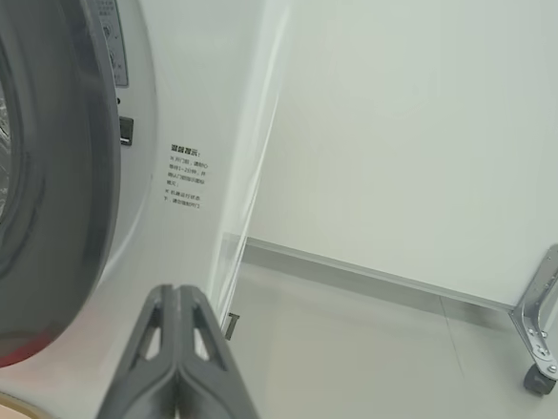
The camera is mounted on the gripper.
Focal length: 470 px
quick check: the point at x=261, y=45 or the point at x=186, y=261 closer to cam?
Weighing the point at x=261, y=45 against the point at x=186, y=261 for camera distance, the nearer is the point at x=261, y=45.
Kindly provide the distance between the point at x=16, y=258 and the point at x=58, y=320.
distance from the point at x=16, y=258 to the point at x=58, y=320 is roughly 5.5 cm
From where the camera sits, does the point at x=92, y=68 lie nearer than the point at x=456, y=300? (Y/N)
Y.
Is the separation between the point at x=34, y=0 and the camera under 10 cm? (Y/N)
N.
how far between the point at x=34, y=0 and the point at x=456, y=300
The point at x=34, y=0 and the point at x=456, y=300 sit about 99.1 cm from each other.
